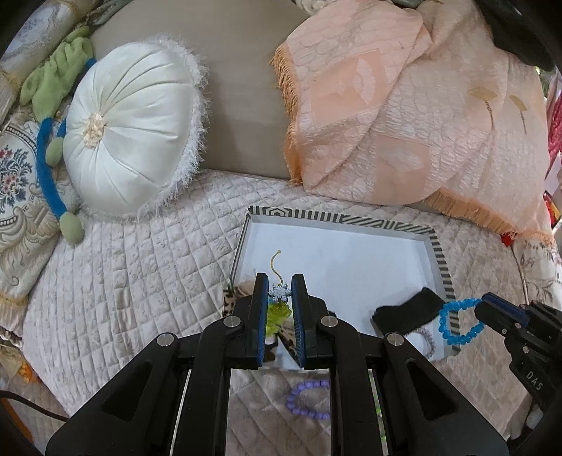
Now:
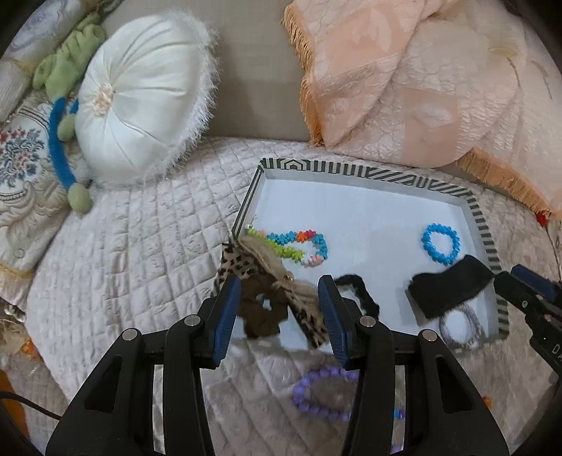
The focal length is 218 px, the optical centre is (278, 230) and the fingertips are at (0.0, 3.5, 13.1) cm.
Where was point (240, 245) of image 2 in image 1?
[238, 290]
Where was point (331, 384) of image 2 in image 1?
[314, 392]
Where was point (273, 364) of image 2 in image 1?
[269, 381]
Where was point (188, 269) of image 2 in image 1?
[191, 306]
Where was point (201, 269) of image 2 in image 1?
[202, 306]
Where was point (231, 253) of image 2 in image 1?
[231, 297]
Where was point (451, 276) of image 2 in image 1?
[409, 307]
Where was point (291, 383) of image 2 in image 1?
[284, 394]
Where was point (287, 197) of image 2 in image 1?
[271, 240]
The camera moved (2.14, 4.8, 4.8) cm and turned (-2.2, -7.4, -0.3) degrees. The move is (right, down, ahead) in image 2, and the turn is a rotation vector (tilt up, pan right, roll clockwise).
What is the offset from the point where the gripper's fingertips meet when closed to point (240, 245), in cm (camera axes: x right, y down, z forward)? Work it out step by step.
Match in image 1: (238, 290)
Lens distortion: too large to triangulate
Estimated depth ≈ 20.1 cm
Right of the camera = (x - centre x) × depth / focal length = (240 - 278) × 20.1 / 218 = -3.5 cm
Down from the camera = (y - centre y) × depth / focal length = (245 - 230) × 20.1 / 218 = 1.4 cm
From the fingertips = (right, down, depth) - fingertips = (-3.5, 1.4, 20.1) - (0.0, 3.5, 13.1) = (-3.5, -2.1, 7.0) cm
Would the fingertips close on that exact spot? no
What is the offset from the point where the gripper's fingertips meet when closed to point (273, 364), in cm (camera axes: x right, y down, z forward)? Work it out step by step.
Match in image 1: (269, 381)
Lens distortion: noticeable, but triangulation still works here
With the camera's turn undone = (269, 381) rotated by (2.2, 7.4, 0.3) degrees = (296, 369)
Disparity in x = 296 - 273 = 23 px
Pixels from centre = 296 - 278 = 18 px
Depth = (focal length × move right - pixels from centre × move ahead) / disparity = (218 × 2.14 - 18 × 4.8) / 23 = (466.52 - 86.4) / 23 = 380.12 / 23 = 16.5 cm
Right of the camera ≈ -0.4 cm
Down from the camera ≈ 11.8 cm
From the fingertips = (right, down, depth) - fingertips = (-0.4, 11.8, 16.5) - (0.0, 3.5, 13.1) = (-0.4, 8.3, 3.4) cm
Would the fingertips close on that exact spot? no
